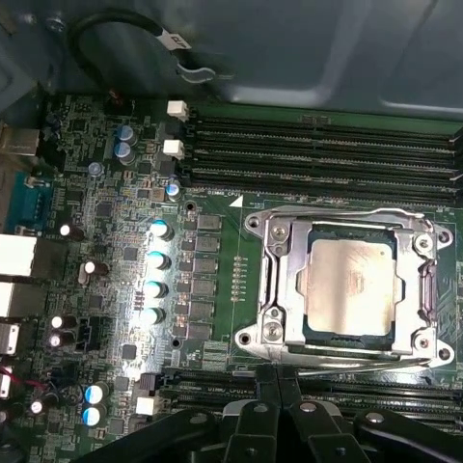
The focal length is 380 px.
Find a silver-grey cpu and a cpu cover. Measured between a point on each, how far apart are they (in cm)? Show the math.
Silver-grey cpu: at (350, 284), depth ≈ 17.6 cm
Cpu cover: at (278, 280), depth ≈ 17.9 cm
Offset across the image ≈ 3.3 cm
Depth offset = 17.9 − 17.6 = 0.3 cm
Straight-line distance = √(offset across the image² + depth offset²) = √(3.3² + 0.3²) = 3.3 cm
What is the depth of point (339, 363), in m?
0.176
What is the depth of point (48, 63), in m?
0.154
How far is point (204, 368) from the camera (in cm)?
17.7
